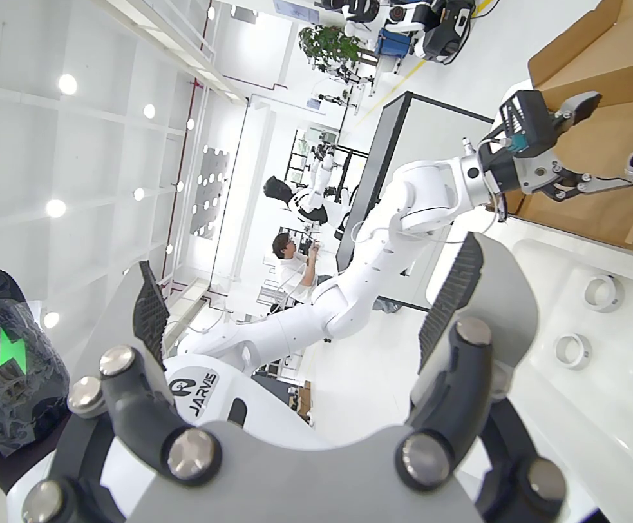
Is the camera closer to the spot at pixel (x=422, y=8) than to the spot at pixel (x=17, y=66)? No
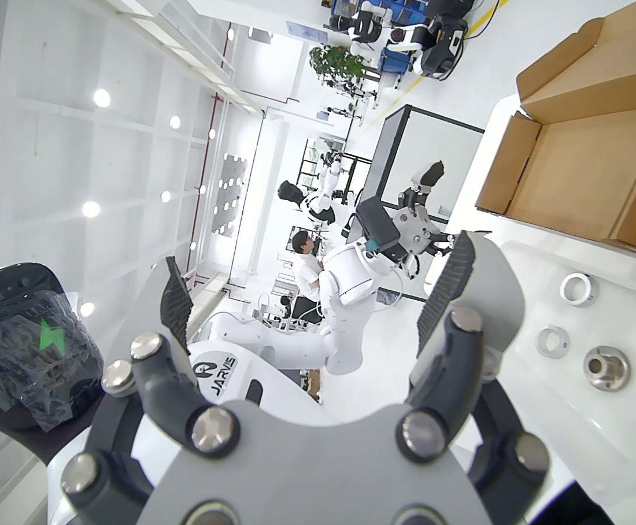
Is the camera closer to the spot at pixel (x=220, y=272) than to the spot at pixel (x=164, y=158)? No
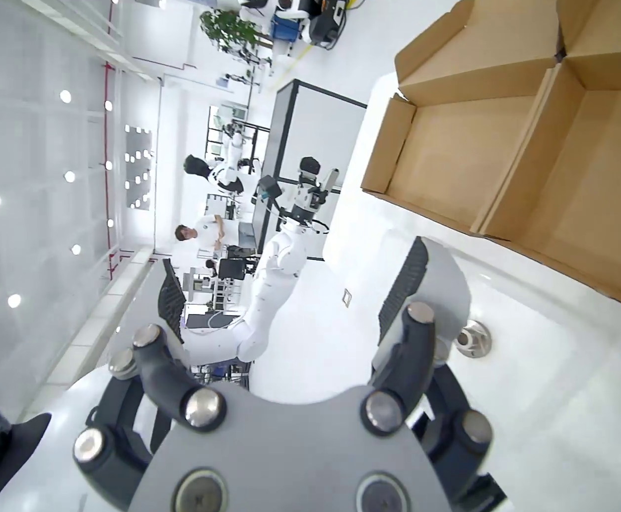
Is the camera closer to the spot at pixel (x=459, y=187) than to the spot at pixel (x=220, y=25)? Yes
